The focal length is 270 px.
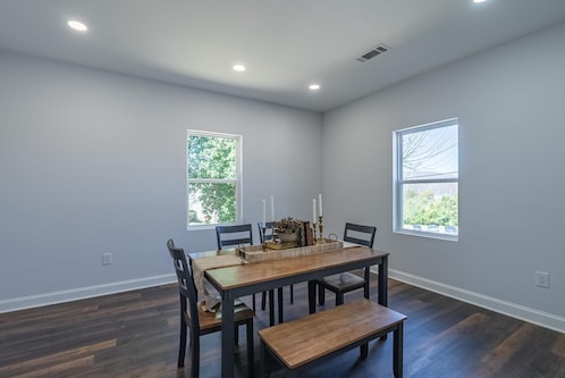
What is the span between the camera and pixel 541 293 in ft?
8.17

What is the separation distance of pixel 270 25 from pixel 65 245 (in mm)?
3191

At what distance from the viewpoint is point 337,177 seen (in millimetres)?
4745

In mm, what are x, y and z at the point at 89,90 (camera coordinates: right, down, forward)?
(-2263, -1148, 3185)

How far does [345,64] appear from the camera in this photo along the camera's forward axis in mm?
3163

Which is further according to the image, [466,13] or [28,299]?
[28,299]

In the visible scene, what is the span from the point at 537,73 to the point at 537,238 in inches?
60.5

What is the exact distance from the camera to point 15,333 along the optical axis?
237 cm

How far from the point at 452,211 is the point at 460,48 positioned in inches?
69.8

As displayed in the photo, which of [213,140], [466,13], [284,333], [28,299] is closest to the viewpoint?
[284,333]

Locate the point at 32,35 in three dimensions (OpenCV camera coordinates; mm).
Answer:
(-2333, -1423, 2545)

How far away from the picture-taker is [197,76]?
3419 mm

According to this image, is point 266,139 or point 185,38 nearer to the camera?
point 185,38

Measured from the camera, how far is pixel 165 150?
3615mm

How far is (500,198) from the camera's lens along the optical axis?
9.04 feet

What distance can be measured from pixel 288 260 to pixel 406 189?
2.43 m

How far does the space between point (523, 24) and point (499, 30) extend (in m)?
0.17

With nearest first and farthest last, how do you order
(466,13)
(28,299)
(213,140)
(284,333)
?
1. (284,333)
2. (466,13)
3. (28,299)
4. (213,140)

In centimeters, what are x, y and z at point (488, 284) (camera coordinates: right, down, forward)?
(216, 100, 284)

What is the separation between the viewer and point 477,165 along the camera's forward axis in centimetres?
294

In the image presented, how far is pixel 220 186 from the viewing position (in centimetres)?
410

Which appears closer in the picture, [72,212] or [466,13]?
[466,13]

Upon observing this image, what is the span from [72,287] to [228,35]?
320cm
